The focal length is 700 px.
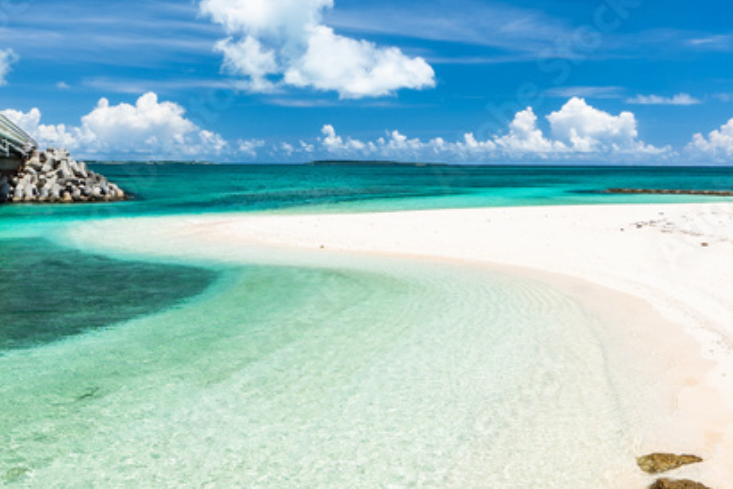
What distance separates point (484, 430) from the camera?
10566 millimetres

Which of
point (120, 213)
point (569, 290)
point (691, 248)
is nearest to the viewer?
point (569, 290)

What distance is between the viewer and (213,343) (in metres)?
15.6

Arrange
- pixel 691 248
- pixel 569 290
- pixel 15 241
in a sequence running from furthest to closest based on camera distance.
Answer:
pixel 15 241 → pixel 691 248 → pixel 569 290

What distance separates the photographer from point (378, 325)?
57.0 ft

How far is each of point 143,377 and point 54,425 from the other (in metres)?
2.52

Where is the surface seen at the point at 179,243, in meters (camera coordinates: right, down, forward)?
(-9.49, -0.27, 35.07)

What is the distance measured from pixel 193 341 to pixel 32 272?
13.8 meters

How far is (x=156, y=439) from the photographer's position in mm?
10122

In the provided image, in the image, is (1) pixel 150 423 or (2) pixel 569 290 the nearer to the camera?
(1) pixel 150 423

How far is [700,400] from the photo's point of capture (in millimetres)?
11792

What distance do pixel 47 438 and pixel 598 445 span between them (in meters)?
7.55

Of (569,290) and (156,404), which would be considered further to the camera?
(569,290)

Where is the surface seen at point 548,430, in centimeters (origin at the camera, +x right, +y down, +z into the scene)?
(251, 251, 1057)

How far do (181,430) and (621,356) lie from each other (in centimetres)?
876

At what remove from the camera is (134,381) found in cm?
1284

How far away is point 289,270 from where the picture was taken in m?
26.4

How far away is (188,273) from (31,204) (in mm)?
45014

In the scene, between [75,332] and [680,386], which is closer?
[680,386]

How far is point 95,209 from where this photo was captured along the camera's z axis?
5725 centimetres

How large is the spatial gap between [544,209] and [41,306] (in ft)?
139

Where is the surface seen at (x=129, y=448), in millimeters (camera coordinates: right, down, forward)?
(-3229, 2647, 9797)

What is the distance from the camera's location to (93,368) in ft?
44.7
